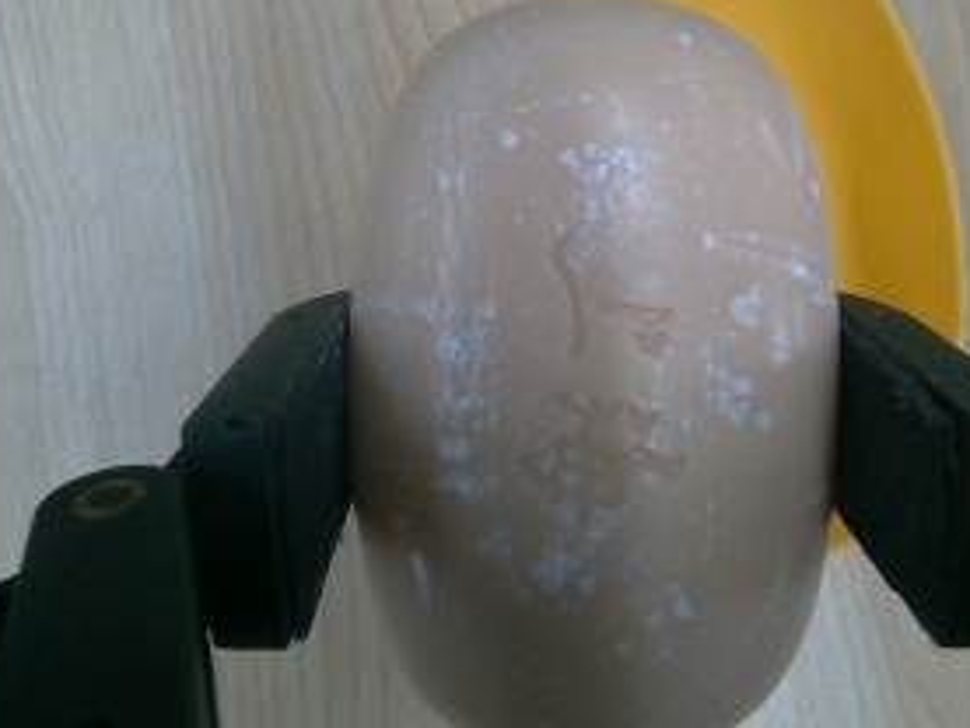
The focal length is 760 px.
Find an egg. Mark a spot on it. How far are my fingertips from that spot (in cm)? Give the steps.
Where the fingertips would meet: pixel (583, 365), depth: about 11.2 cm
Egg: pixel (593, 330), depth: about 7.4 cm
Forward = object depth - fingertip depth = 7.4 - 11.2 = -3.8 cm
Right of the fingertips: about -0.2 cm
Down from the fingertips: about -0.6 cm
Distance = sqrt(forward^2 + right^2 + down^2) = sqrt((-3.8)^2 + (-0.2)^2 + (-0.6)^2) = 3.9 cm
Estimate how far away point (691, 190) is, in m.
0.077
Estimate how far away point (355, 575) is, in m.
0.185
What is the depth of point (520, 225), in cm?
7.6
